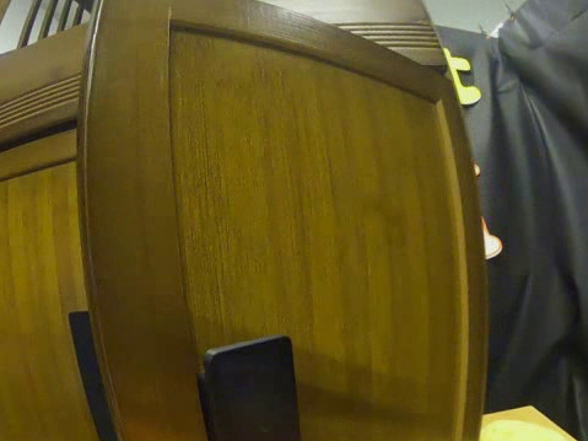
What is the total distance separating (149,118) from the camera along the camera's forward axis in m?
0.146

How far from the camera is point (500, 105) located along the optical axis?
3.897ft

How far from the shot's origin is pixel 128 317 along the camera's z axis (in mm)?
129

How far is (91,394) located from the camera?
0.263 metres

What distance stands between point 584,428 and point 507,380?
0.343 m

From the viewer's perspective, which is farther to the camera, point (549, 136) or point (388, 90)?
point (549, 136)

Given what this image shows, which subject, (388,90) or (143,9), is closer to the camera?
(143,9)

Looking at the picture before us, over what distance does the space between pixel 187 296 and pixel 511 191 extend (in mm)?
1220

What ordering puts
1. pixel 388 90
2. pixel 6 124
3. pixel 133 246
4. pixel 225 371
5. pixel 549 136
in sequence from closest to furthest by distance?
pixel 225 371 → pixel 133 246 → pixel 388 90 → pixel 6 124 → pixel 549 136

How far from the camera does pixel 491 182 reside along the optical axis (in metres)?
1.119

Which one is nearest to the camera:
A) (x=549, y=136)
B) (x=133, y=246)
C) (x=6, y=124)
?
(x=133, y=246)

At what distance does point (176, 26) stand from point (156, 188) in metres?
0.091

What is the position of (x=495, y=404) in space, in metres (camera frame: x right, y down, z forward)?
(0.666, 0.633, 1.021)

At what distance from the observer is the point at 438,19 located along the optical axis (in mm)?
1290

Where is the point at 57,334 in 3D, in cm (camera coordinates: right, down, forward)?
(-21.2, 10.6, 29.1)

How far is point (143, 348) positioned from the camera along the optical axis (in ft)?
0.425

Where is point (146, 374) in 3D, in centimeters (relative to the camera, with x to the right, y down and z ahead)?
(-5.5, 6.2, 12.8)

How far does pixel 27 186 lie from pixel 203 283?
269 mm

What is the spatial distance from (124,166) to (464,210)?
0.790 feet

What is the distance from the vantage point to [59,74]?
0.319m

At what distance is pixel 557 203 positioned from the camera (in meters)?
0.961

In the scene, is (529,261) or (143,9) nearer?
(143,9)

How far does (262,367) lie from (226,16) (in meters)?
0.181
